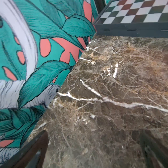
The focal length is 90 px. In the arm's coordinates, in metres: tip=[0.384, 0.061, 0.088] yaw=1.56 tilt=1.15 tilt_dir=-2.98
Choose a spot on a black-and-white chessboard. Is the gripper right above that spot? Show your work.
Black-and-white chessboard: at (149, 11)
Spot straight below the gripper: (109, 143)
Error right in the picture: about 0.132 m
Error up in the picture: about 0.235 m
Picture right, in the arm's axes = (cos(yaw), sin(yaw)) = (cos(1.56), sin(1.56)) = (0.011, 1.000)
Picture up, in the arm's axes = (-sin(yaw), cos(yaw)) = (-1.000, 0.011)
Move = error right * picture right + error up * picture up = 0.132 * (0.011, 1.000) + 0.235 * (-1.000, 0.011) = (-0.234, 0.135) m
Goal = tip + move = (0.384, 0.061) + (-0.234, 0.135) = (0.150, 0.196) m
Length of the move = sqrt((-0.234)^2 + 0.135^2) = 0.270 m
Lined up (within 0.02 m)? 0.270 >= 0.02, so no
